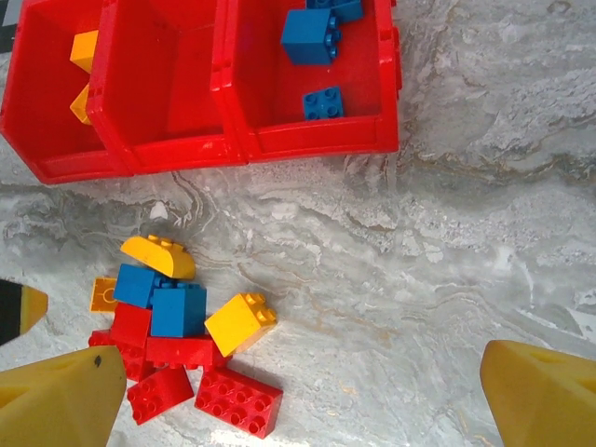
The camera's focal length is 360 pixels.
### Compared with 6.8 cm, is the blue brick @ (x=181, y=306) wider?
no

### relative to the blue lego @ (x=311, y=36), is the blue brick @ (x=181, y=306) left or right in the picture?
left

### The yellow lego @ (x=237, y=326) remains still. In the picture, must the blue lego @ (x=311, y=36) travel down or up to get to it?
down

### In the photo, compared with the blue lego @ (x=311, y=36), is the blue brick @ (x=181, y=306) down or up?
down

